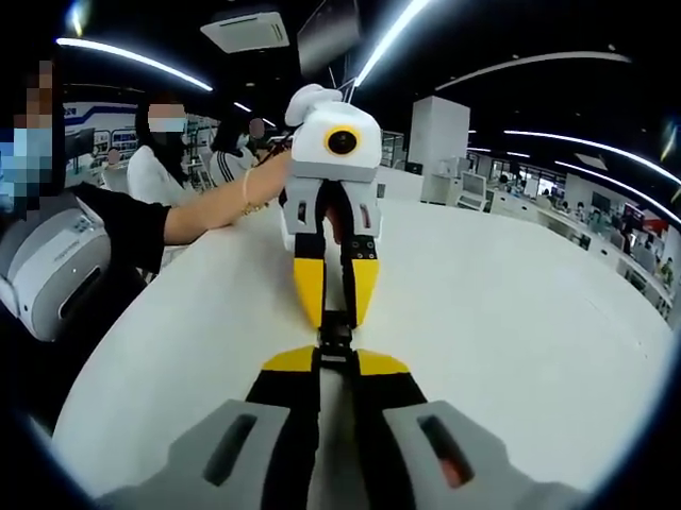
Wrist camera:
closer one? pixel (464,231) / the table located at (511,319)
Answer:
the table located at (511,319)
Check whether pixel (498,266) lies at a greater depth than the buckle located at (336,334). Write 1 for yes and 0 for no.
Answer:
1
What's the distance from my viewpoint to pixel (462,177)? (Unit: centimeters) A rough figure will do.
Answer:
about 294 centimeters
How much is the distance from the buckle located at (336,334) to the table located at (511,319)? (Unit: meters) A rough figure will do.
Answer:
about 0.18 meters
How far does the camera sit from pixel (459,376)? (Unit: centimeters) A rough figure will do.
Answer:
about 12 centimeters
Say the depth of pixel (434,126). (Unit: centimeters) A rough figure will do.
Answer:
about 388 centimeters
